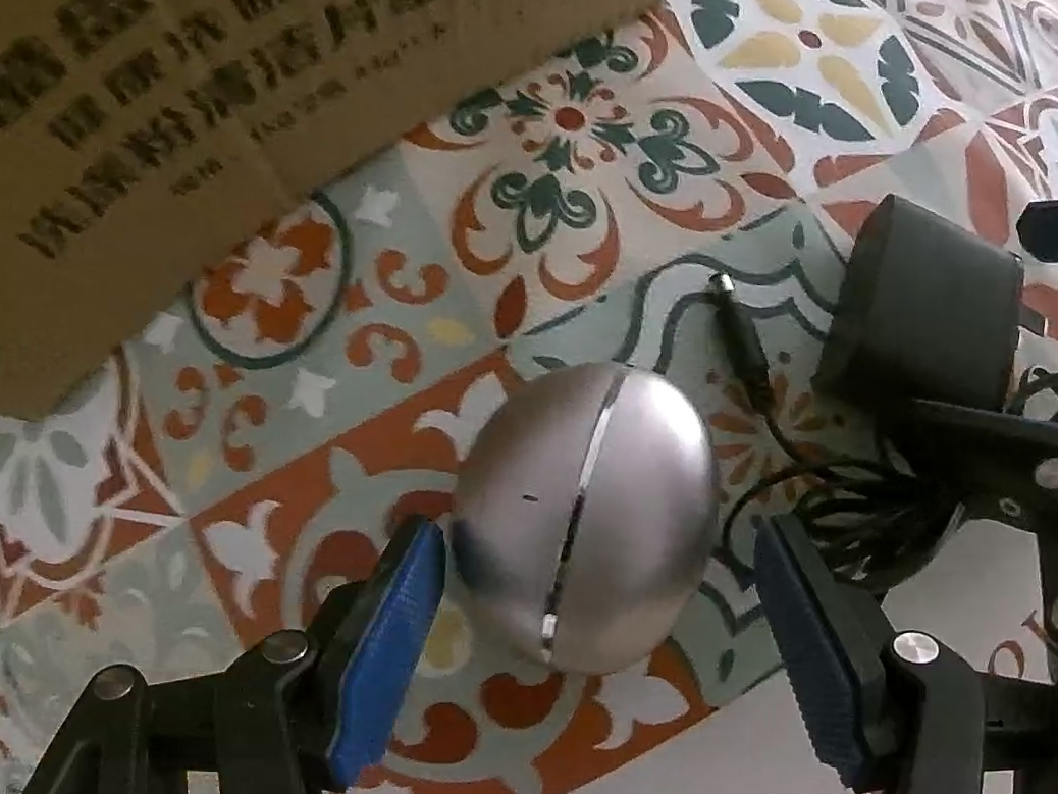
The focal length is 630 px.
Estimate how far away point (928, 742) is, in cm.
5.5
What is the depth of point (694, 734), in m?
0.128
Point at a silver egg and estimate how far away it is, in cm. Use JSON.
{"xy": [586, 495], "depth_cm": 11.1}
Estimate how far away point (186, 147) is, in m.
0.102
